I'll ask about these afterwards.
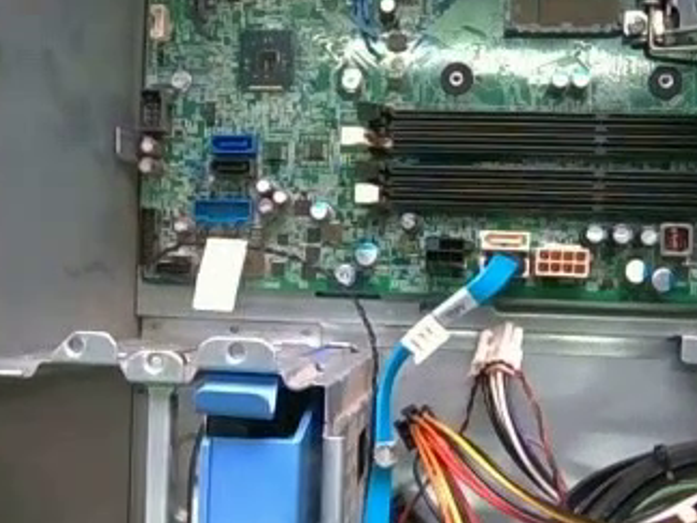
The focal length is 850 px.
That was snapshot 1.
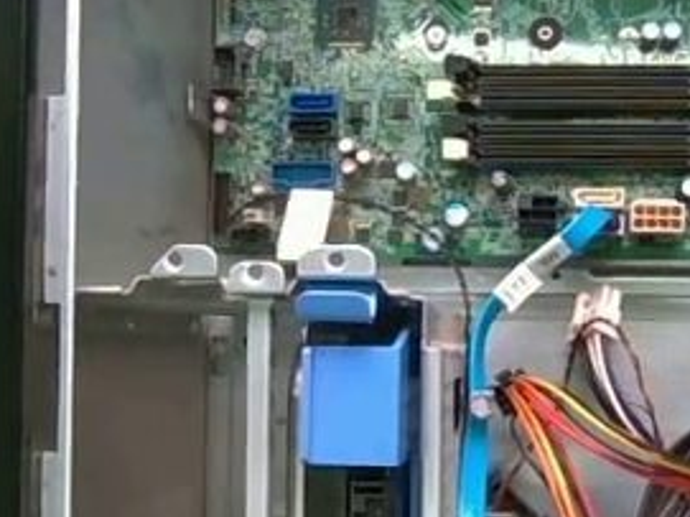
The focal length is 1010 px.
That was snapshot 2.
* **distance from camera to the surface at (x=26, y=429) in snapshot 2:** 8.7 in
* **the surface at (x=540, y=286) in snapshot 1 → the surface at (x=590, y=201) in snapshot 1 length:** 1.4 in
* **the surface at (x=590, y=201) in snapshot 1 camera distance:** 12.0 in
